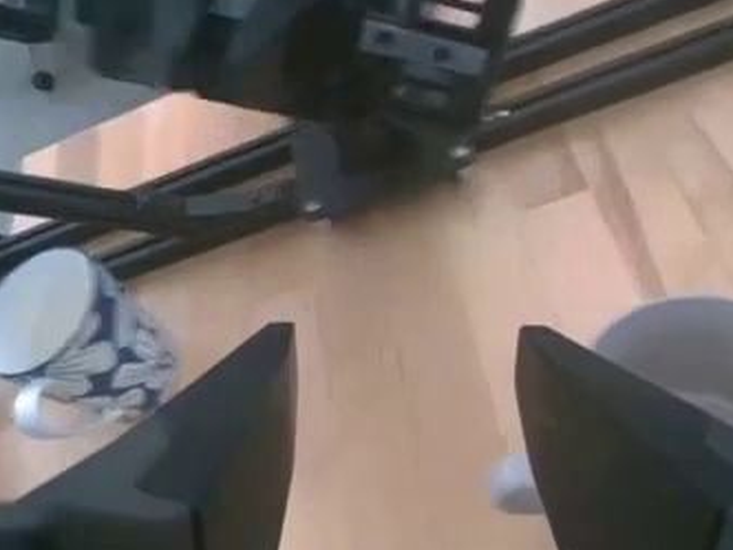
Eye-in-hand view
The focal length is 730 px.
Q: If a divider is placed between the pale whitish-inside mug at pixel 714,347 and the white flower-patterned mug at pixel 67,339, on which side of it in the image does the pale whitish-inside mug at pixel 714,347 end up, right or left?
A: Right.
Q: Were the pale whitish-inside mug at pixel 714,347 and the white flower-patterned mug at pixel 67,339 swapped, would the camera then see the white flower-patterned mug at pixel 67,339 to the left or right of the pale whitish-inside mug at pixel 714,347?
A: Right.
